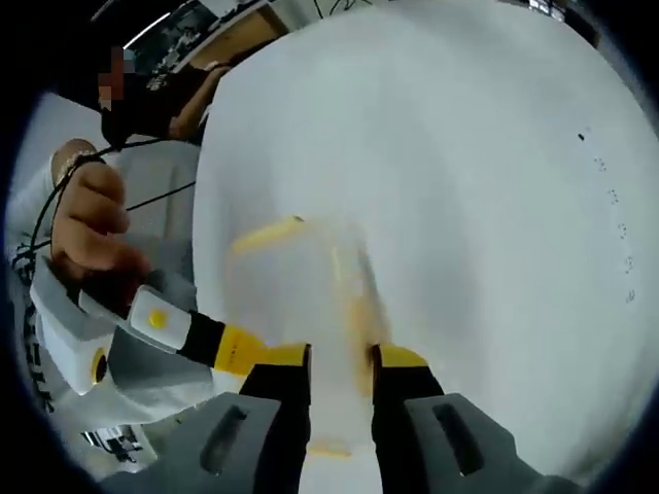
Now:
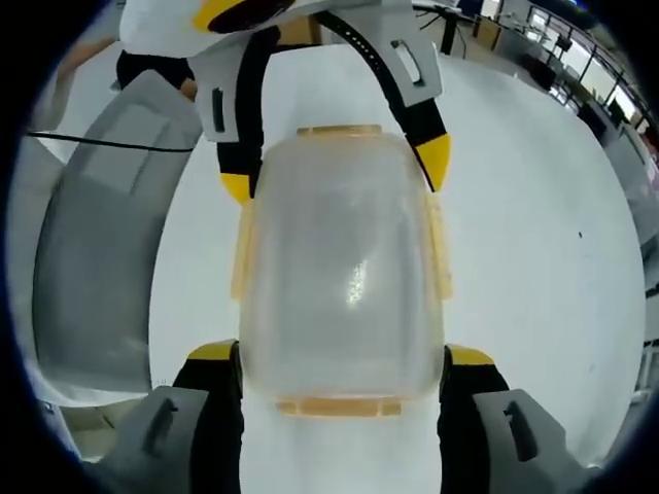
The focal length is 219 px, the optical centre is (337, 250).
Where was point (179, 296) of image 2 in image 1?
[216, 294]
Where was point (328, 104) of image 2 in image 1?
[285, 99]
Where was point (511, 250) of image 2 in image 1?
[487, 175]
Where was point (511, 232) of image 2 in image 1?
[484, 155]
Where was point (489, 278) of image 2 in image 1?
[464, 210]
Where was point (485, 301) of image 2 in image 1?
[463, 235]
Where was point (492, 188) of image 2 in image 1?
[453, 117]
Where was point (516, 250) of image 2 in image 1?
[494, 173]
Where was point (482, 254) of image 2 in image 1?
[450, 187]
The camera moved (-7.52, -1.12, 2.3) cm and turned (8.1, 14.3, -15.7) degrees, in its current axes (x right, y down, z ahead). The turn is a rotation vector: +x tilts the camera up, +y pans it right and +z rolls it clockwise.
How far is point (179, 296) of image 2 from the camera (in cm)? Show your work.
In image 1: (216, 294)
Lens distortion: too large to triangulate
Depth ≈ 18.7 cm
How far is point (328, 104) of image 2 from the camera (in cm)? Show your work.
In image 1: (285, 99)
Lens distortion: too large to triangulate
Depth ≈ 25.6 cm
